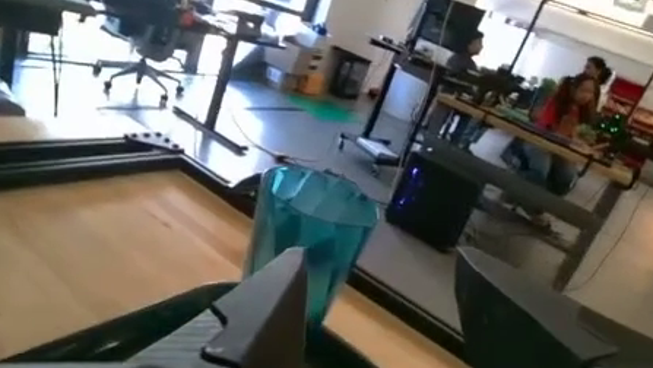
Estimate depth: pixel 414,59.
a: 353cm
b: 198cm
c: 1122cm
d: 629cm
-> a
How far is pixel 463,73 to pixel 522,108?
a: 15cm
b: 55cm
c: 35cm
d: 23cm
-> b
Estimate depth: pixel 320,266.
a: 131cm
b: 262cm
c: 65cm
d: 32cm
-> d
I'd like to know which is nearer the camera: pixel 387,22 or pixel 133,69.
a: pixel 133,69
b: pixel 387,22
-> a
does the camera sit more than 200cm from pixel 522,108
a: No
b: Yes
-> b
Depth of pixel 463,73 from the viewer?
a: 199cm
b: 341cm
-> b
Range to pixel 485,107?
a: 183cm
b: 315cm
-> b
